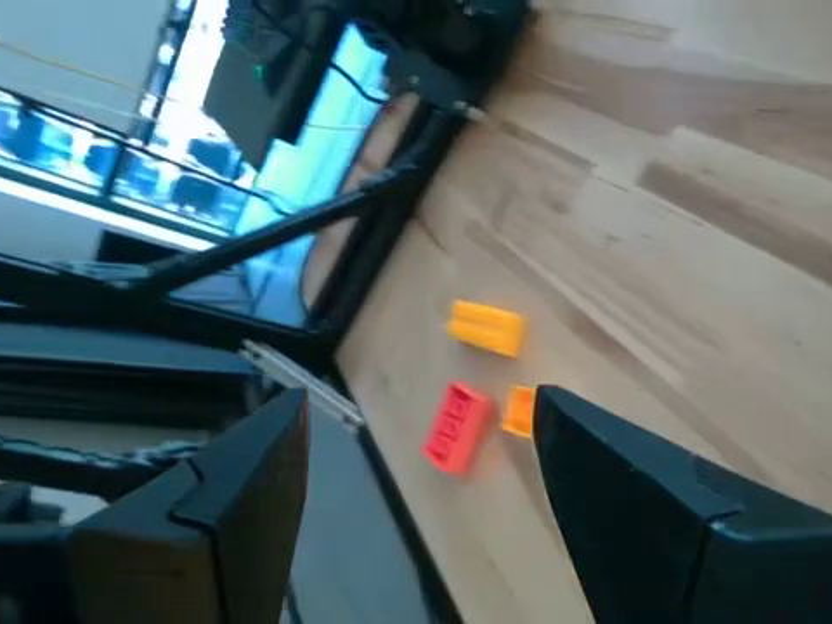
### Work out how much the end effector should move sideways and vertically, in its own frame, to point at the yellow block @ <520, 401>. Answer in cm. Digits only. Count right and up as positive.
[8.9, -13.7]

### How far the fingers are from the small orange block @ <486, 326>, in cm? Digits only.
33.2

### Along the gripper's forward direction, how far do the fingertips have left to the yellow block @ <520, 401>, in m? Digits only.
0.245

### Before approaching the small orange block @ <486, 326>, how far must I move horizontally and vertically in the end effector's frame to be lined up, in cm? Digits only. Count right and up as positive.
[7.4, -10.6]

